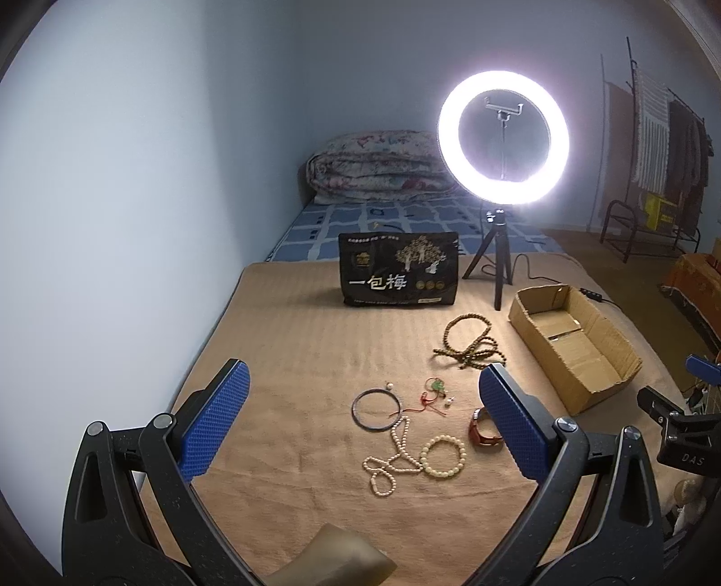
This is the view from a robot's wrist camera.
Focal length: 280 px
* **length of the black bag at column 384, row 267:** 23.2 cm
* **farther from lens, the tan plush blanket at column 286, row 473 or the black bag at column 384, row 267:** The black bag
* **the black bag at column 384, row 267 physical width:** 14.5 cm
* **camera-to-black tripod at column 496, row 220 distance:** 50.7 cm
* **the box at column 586, row 359 z distance from camera:** 37.2 cm
